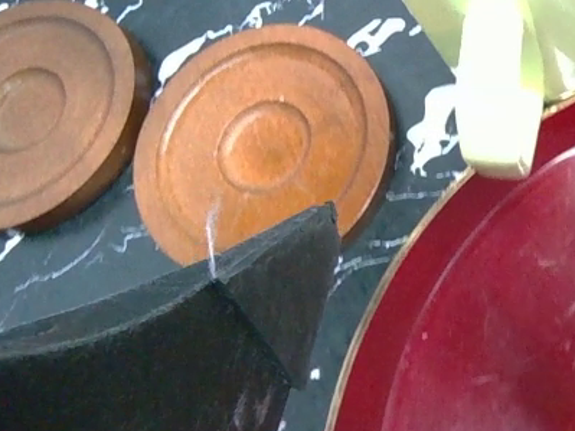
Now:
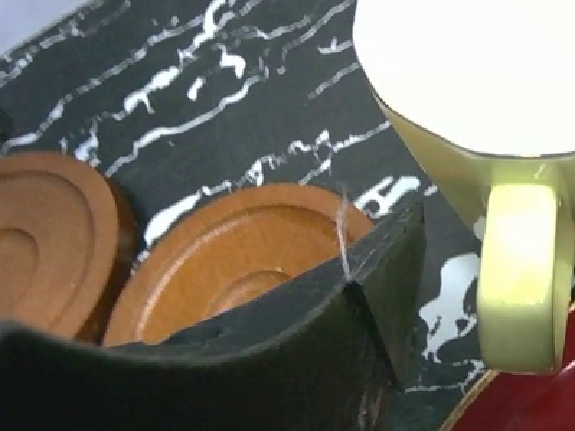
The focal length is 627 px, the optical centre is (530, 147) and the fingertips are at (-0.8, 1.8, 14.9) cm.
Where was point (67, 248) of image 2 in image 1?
[90, 84]
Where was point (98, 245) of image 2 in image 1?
[118, 81]
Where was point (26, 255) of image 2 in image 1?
[54, 91]
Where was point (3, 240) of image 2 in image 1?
[31, 78]
